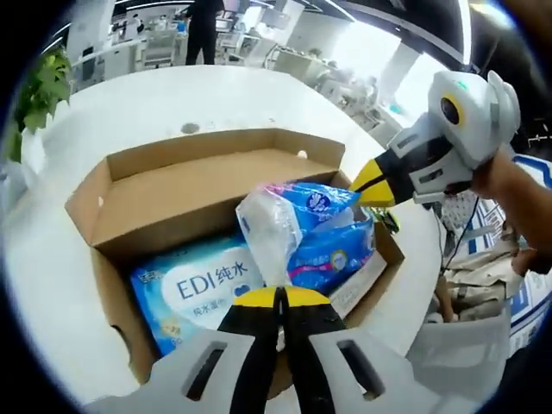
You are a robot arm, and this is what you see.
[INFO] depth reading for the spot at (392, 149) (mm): 149
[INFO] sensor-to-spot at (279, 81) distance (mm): 723
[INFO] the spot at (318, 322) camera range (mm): 65
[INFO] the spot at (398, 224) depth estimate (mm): 375
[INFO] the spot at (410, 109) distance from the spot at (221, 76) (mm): 4312
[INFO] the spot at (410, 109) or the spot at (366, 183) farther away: spot at (410, 109)
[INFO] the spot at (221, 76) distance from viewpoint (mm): 562
